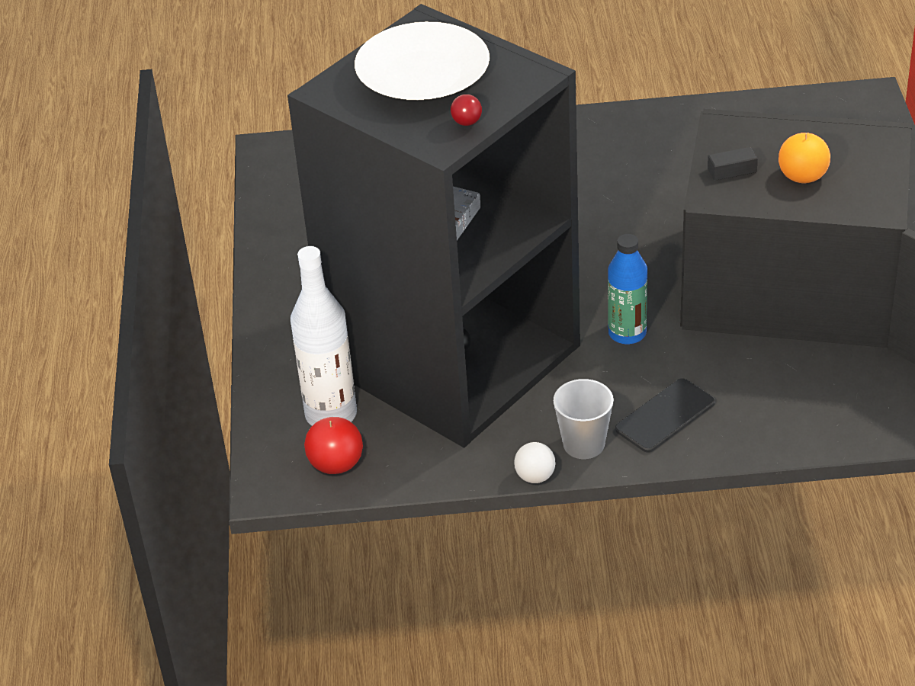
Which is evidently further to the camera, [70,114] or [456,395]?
[70,114]

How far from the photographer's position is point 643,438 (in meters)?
2.774

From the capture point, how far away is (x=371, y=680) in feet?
11.630

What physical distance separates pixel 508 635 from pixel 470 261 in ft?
3.666

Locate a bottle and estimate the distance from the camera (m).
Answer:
[627, 293], 2.861 m

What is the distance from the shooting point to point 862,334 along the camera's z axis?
2885 millimetres

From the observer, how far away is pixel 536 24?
505.4 centimetres

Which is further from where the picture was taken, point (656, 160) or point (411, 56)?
point (656, 160)

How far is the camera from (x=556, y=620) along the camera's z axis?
3623 mm

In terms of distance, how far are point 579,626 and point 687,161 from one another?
909 millimetres

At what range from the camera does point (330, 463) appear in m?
2.723

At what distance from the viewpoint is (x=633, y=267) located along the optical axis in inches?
111.83

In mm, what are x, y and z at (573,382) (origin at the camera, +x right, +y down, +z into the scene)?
(162, 55, 2751)

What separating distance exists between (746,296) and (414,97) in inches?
25.12

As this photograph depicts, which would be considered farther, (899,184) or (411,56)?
(899,184)

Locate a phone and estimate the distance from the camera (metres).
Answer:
[665,415], 2.806 metres

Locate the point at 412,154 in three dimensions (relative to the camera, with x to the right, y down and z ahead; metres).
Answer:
(-0.057, -0.238, 2.483)

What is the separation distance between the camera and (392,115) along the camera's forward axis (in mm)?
2546

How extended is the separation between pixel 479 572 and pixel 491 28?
181.9cm
